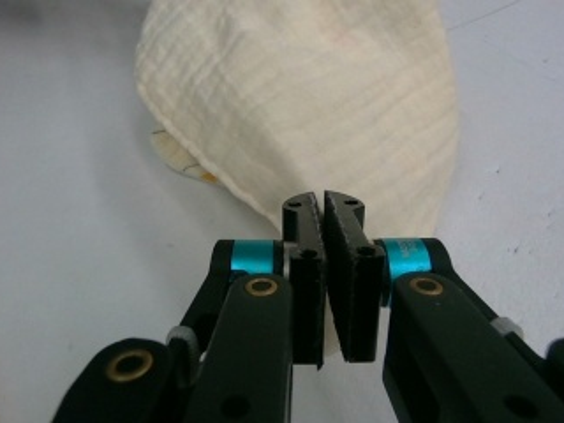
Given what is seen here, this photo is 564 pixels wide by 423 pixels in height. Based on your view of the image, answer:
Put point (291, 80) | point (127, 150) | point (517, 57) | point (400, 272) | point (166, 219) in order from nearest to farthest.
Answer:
point (400, 272) → point (291, 80) → point (166, 219) → point (127, 150) → point (517, 57)

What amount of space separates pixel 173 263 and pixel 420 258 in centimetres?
10.6

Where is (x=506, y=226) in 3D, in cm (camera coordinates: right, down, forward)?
(9.4, 0.6, 16.0)

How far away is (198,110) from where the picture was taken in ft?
0.49

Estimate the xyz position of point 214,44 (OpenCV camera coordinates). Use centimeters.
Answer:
(-2.6, -6.3, 14.4)

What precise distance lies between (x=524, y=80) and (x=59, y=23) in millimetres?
308

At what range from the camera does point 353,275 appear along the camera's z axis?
0.255 ft

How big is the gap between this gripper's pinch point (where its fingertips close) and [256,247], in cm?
3.0

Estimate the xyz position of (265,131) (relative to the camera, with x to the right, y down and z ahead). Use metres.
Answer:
(-0.006, -0.027, 0.129)

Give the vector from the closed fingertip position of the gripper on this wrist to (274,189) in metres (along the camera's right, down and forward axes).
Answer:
(-0.011, -0.014, 0.024)

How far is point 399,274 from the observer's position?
79 mm

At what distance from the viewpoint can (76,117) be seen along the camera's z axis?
21.3cm

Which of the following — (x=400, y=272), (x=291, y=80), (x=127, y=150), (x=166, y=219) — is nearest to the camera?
(x=400, y=272)

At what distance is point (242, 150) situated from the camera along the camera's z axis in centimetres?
13.9

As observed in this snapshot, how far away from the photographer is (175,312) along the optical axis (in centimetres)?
14.4

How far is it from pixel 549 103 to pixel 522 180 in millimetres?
62

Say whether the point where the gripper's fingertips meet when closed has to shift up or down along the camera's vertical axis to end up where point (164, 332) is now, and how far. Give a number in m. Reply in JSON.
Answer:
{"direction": "down", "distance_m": 0.038}

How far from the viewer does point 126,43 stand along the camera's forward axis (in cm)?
25.3

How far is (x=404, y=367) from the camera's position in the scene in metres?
0.07

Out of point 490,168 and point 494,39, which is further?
point 494,39

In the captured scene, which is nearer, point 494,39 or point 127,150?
point 127,150

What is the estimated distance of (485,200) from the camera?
0.552 ft

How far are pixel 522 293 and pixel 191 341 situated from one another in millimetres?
132

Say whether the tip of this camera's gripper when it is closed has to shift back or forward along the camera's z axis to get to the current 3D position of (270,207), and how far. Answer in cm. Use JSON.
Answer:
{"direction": "forward", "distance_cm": 2.9}

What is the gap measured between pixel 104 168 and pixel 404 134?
0.14 metres

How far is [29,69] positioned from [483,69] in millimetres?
279
